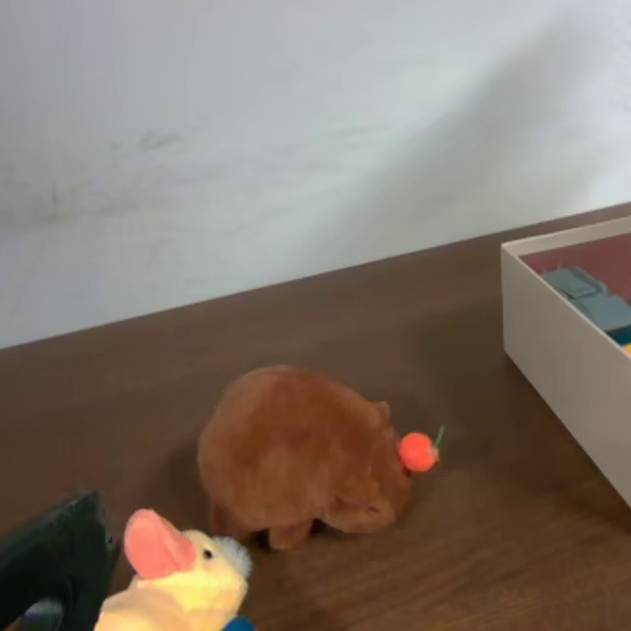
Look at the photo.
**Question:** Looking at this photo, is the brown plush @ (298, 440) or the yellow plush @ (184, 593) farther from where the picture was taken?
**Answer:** the brown plush

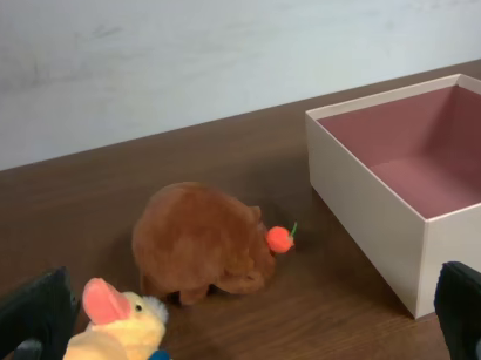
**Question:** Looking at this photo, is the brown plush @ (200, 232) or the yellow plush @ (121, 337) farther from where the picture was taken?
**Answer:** the brown plush

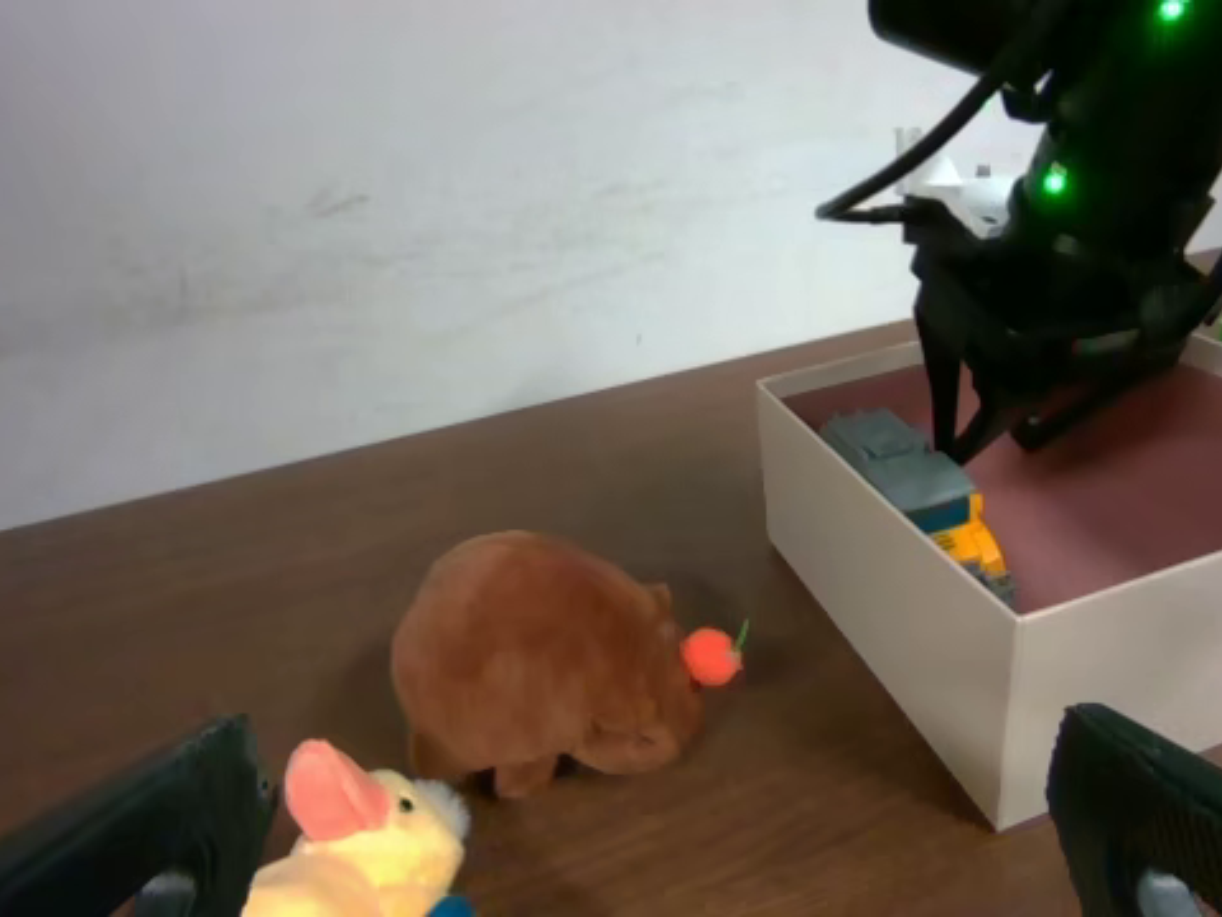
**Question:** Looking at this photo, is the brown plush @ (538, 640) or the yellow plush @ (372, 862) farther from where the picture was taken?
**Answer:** the brown plush

